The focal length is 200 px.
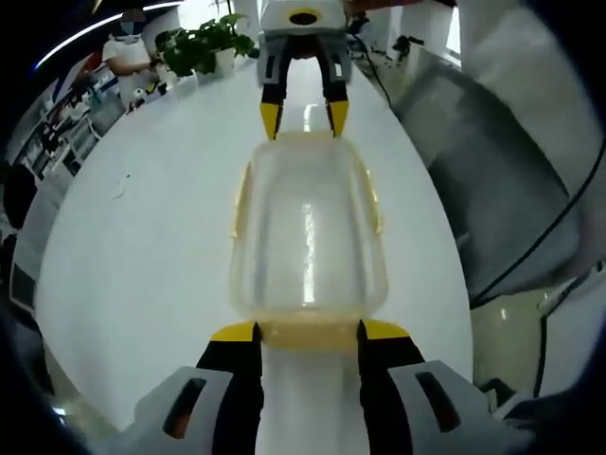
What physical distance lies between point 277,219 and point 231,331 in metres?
0.14

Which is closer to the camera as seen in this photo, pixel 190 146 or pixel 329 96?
pixel 329 96

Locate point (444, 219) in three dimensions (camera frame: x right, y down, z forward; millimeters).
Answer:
(190, -12, 233)

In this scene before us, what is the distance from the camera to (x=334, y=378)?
15.0cm

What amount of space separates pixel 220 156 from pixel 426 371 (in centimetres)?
35.5

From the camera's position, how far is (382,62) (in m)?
3.06

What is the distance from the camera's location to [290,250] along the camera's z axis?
0.20 m

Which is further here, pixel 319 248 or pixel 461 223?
pixel 461 223

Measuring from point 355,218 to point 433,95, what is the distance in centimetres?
33.5

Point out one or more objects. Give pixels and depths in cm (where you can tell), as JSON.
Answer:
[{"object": "white table", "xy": [143, 246], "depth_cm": 21.7}, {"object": "yellow latch", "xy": [307, 334], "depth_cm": 11.1}, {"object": "clear container", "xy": [307, 227]}]

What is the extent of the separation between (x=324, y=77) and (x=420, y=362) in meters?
0.24

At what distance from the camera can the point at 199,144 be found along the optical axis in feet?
1.06

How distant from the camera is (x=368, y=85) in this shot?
0.46 metres

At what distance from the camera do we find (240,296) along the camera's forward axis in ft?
0.62

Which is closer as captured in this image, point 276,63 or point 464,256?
point 276,63

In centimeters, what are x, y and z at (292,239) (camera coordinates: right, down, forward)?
(-1.6, 1.1, 20.2)

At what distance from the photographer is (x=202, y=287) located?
0.19 metres

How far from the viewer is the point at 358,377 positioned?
0.15 meters
